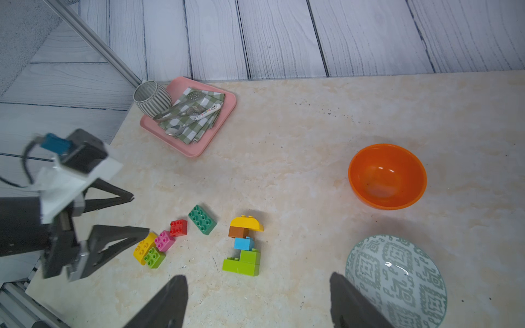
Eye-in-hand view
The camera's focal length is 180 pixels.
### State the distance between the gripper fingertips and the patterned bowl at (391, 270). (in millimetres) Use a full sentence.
The Euclidean distance from the gripper fingertips to the patterned bowl at (391, 270) is 292 mm.

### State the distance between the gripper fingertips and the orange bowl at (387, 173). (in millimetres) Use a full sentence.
The Euclidean distance from the gripper fingertips to the orange bowl at (387, 173) is 332 mm.

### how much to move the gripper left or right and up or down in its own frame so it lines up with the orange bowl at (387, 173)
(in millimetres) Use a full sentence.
To line the gripper up with the orange bowl at (387, 173) in its own frame, it should move 227 mm to the right and 59 mm down.

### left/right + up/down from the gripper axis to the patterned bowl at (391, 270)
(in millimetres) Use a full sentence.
The in-plane displacement from the gripper axis to the patterned bowl at (391, 270) amounts to 203 mm to the right and 163 mm down.

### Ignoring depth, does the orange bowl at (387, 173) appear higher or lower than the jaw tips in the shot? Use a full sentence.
The orange bowl at (387, 173) is higher in the shot.

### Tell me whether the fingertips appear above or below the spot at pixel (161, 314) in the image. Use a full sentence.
In the image, the fingertips are above the spot at pixel (161, 314).

